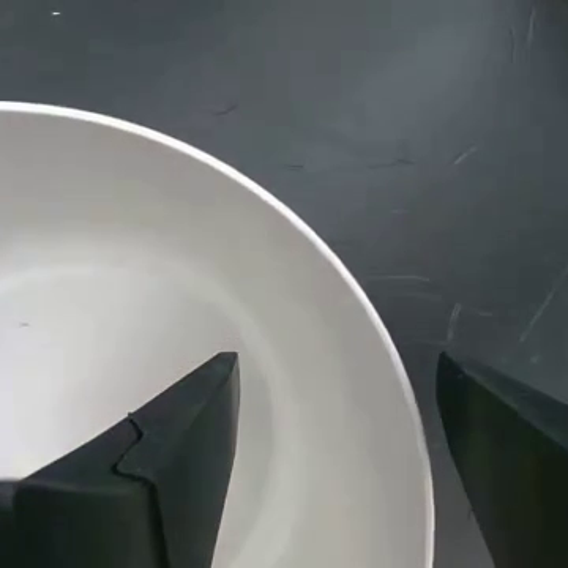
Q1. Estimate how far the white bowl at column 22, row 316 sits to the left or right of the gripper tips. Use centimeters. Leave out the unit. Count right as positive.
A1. -8.6

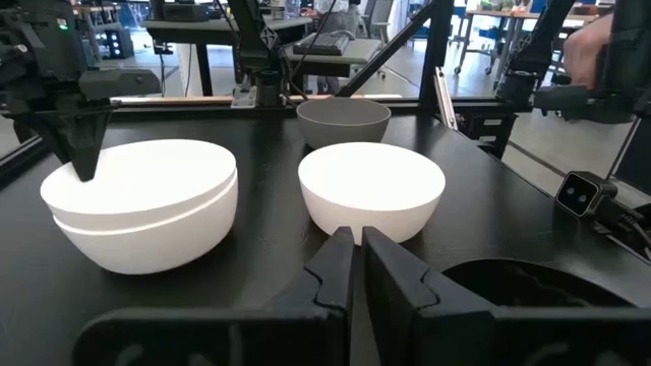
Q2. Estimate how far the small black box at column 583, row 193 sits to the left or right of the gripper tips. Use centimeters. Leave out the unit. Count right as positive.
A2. 28.9

